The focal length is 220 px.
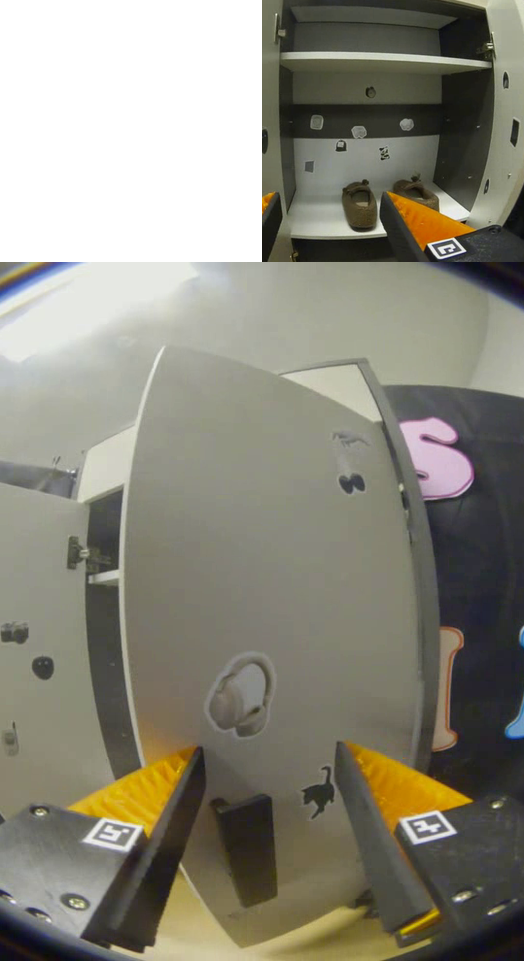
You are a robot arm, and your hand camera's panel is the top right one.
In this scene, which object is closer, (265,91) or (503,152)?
(265,91)

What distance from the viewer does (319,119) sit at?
60.7 cm

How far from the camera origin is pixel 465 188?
22.87 inches

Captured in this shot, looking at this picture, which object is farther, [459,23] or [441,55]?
[441,55]

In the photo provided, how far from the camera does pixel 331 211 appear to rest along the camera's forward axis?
53.4 cm

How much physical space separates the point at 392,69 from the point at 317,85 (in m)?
0.228

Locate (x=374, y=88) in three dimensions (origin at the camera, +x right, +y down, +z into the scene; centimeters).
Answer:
(-5.5, -14.8, 64.4)

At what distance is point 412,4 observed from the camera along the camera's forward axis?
417 millimetres

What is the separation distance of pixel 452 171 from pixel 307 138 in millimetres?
470

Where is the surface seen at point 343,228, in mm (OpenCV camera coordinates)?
(-101, 272, 462)

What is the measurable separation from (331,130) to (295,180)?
0.734ft

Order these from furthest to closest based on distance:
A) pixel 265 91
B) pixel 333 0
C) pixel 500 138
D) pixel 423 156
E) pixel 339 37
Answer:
pixel 423 156 > pixel 339 37 > pixel 500 138 > pixel 333 0 > pixel 265 91

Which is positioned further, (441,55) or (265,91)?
(441,55)

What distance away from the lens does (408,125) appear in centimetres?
70.6

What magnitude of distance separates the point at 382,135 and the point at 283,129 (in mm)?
328

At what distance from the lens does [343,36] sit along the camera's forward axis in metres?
0.572

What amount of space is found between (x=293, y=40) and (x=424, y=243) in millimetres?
611

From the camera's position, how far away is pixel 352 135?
0.651m

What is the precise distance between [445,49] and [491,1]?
27.7cm

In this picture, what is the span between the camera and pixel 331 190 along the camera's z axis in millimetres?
659

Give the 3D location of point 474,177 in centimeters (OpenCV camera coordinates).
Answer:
(23.0, 14.8, 55.1)

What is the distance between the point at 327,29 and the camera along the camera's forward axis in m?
0.551

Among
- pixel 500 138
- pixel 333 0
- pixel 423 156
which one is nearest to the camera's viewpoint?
pixel 333 0
